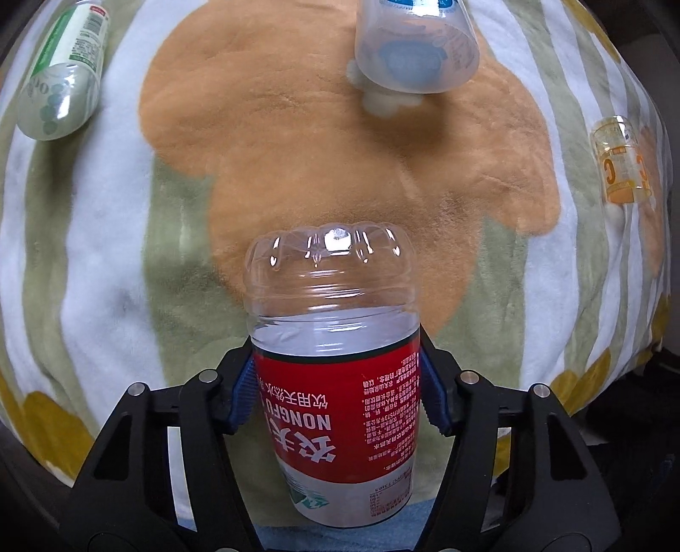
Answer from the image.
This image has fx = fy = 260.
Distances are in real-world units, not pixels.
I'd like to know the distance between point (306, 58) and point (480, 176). approximately 11.4 cm
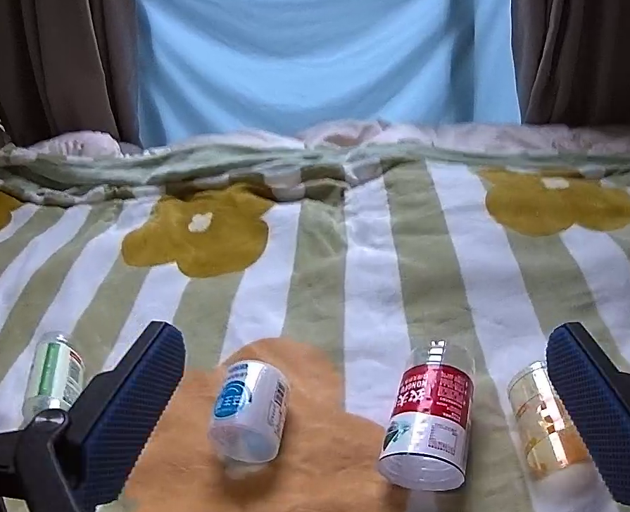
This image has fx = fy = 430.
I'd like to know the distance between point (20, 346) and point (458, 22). approximately 120.1 cm
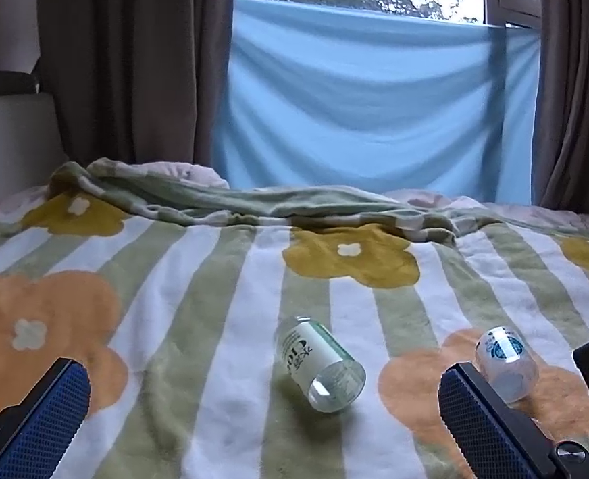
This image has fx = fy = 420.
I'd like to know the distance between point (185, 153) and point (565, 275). approximately 98.4 cm
